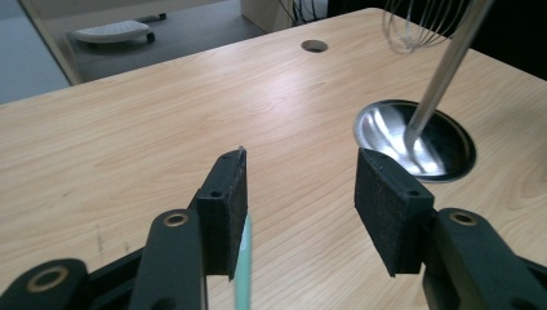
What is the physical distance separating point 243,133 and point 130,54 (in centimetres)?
159.4

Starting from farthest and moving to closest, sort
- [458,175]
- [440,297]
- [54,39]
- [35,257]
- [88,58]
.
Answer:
[88,58]
[54,39]
[458,175]
[35,257]
[440,297]

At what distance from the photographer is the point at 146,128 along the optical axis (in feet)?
1.172

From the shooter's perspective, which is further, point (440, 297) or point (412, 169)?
point (412, 169)

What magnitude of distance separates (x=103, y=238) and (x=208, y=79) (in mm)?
268

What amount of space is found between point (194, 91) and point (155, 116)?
2.81 inches

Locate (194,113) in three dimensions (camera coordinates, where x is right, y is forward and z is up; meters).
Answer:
(-0.108, 0.380, 0.057)

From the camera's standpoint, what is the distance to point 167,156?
32.5 centimetres

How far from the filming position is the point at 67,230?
0.857 ft

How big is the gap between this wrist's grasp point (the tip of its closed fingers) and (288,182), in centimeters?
19.2

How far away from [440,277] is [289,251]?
0.651 ft

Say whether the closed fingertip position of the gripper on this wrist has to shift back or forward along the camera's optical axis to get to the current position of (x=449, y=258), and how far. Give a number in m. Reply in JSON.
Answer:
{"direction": "back", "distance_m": 0.056}

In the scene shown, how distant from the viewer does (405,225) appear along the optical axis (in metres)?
0.071

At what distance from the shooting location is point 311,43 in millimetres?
522

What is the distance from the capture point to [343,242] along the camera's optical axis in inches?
10.19

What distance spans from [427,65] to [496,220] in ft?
0.975

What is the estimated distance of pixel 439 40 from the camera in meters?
0.537

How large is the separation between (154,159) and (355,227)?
0.232 meters

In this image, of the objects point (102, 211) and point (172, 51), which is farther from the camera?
point (172, 51)

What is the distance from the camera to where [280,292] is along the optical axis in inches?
8.97

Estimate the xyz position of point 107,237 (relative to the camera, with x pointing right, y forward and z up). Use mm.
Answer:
(-154, 258, -76)

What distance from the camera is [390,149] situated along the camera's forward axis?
333 millimetres

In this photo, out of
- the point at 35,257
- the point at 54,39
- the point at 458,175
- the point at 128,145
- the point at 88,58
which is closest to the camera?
the point at 35,257

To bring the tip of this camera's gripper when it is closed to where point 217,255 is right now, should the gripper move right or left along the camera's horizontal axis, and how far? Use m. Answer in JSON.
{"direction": "left", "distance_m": 0.025}

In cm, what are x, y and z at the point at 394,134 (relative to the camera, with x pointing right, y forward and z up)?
(15.0, 34.8, 2.5)

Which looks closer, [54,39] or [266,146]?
[266,146]

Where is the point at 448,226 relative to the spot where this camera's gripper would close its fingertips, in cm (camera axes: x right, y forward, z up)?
(2.9, -5.2, -0.8)
